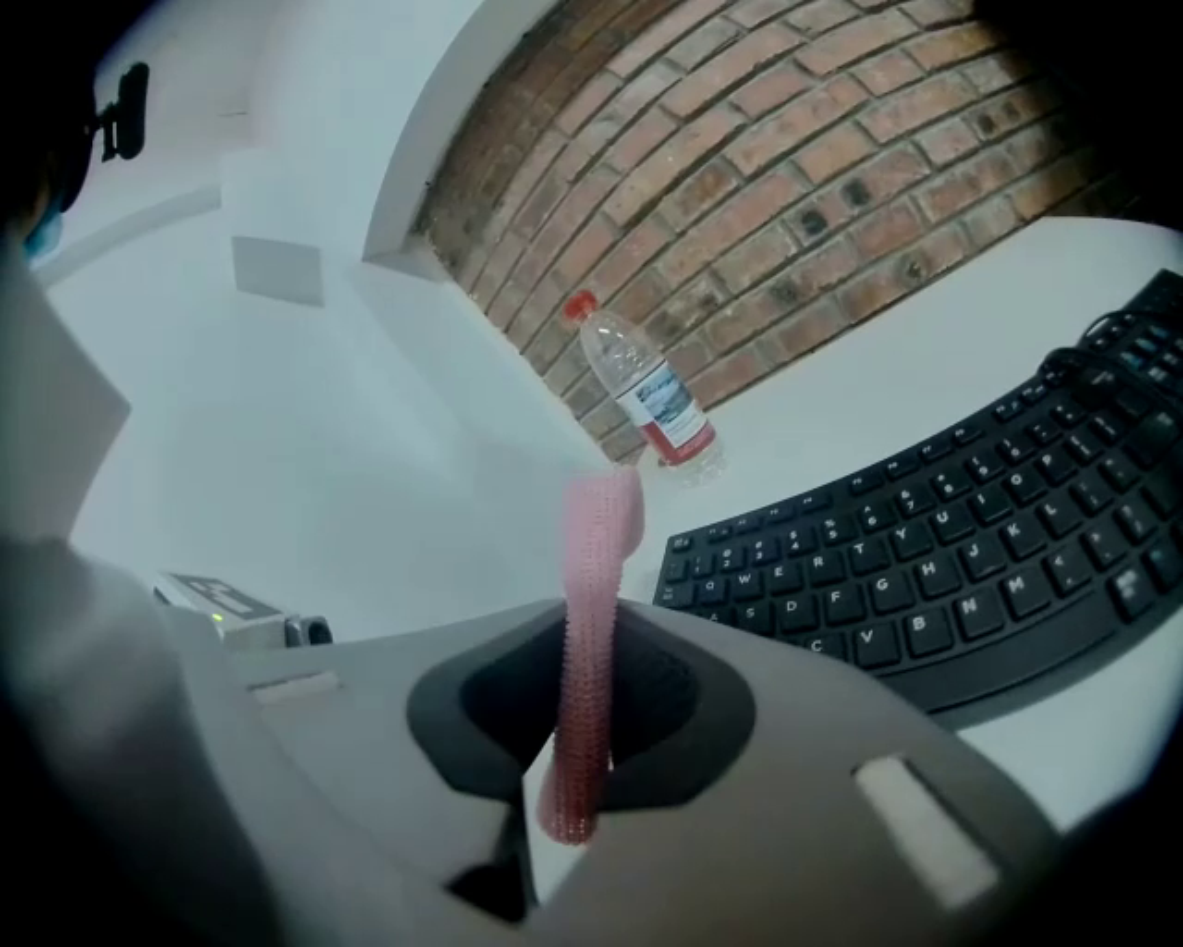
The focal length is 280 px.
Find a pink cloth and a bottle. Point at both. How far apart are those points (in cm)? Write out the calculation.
Pink cloth: at (605, 507), depth ≈ 10.0 cm
Bottle: at (631, 367), depth ≈ 24.6 cm
Offset across the image ≈ 11.0 cm
Depth offset = 24.6 − 10.0 = 14.6 cm
Distance = √(offset across the image² + depth offset²) = √(11.0² + 14.6²) = 18.3 cm
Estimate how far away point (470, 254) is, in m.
0.46
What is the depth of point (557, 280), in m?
0.42
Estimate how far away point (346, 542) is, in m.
0.35
